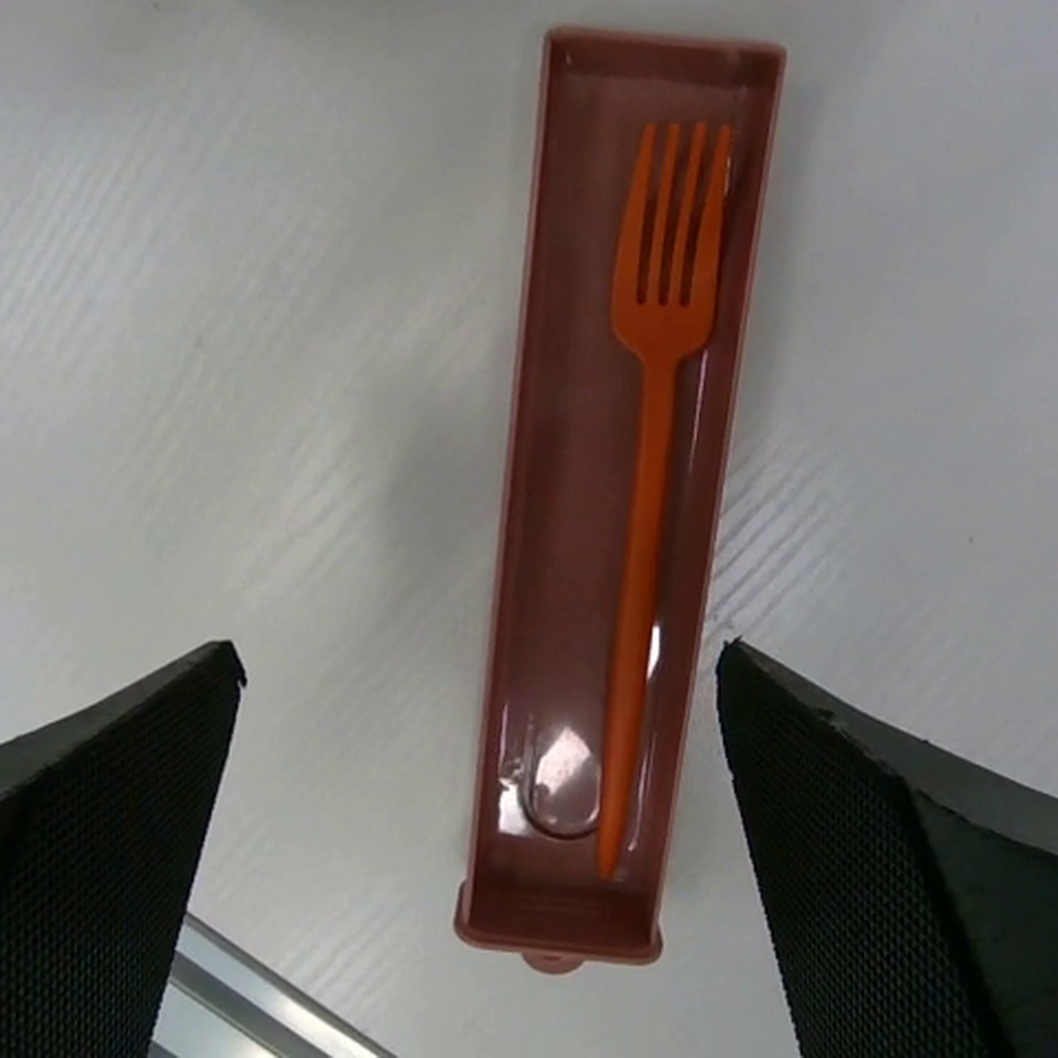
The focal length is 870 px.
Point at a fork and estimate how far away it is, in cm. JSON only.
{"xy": [666, 281], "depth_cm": 18.8}
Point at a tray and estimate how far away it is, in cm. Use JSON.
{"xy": [534, 898], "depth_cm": 21.9}
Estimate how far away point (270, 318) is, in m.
0.199
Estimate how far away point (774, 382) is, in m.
0.196
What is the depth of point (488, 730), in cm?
20.9
